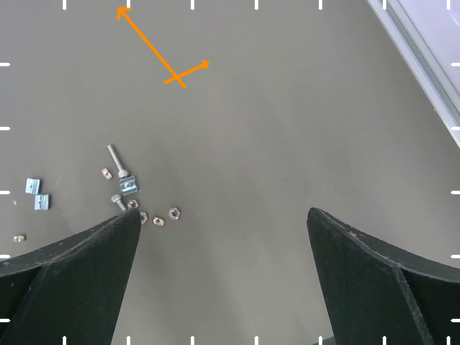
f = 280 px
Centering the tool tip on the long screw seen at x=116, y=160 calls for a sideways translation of 138 mm left.
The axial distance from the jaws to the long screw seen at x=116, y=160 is 161 mm.
